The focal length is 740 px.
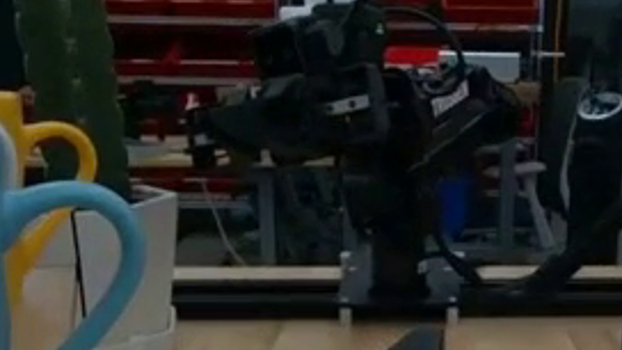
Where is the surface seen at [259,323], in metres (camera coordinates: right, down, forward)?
(-0.049, 0.150, 0.764)

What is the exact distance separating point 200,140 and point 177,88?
3.233 metres

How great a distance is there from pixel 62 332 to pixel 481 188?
2.970 metres

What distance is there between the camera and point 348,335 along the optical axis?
0.715 metres

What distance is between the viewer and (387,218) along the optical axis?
745 millimetres

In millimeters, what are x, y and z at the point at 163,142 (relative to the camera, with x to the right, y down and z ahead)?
(-592, -126, 3335)

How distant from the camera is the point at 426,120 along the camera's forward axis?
71.5 centimetres

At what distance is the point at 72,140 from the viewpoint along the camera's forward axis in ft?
1.292

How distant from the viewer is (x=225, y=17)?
4.477 meters

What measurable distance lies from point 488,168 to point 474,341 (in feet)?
8.493

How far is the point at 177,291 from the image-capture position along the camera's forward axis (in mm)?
832

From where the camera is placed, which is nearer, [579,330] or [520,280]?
[579,330]

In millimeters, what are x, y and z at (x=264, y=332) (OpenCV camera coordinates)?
(-43, 153, 735)

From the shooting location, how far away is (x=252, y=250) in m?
3.810

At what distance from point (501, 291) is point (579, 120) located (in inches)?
57.63

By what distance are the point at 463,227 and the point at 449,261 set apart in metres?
2.432

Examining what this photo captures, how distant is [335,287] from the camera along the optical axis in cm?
80.7

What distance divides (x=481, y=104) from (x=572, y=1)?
469.1 cm

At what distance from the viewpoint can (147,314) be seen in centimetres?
67.6
